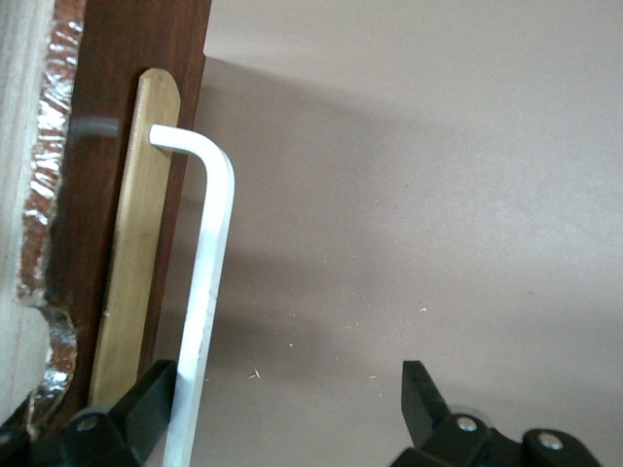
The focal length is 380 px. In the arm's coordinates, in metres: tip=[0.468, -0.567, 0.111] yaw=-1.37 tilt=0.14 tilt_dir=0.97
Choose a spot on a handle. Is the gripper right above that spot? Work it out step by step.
Handle: at (169, 138)
Where the gripper would land: (317, 321)
Gap right in the picture ≈ -0.041 m
Gap up in the picture ≈ 0.101 m
Picture right, in the arm's axes = (cos(yaw), sin(yaw)) = (cos(-1.37), sin(-1.37)) = (0.199, -0.980)
Picture up, in the arm's axes = (-sin(yaw), cos(yaw)) = (0.980, 0.199)
Move = gap right × picture right + gap up × picture up = -0.041 × (0.199, -0.980) + 0.101 × (0.980, 0.199) = (0.091, 0.060) m
Goal = tip + move = (0.468, -0.567) + (0.091, 0.060) = (0.559, -0.507) m
Length of the move = √(0.091² + 0.060²) = 0.109 m
Lined up (within 0.02 m)? 0.109 ≥ 0.02, so no
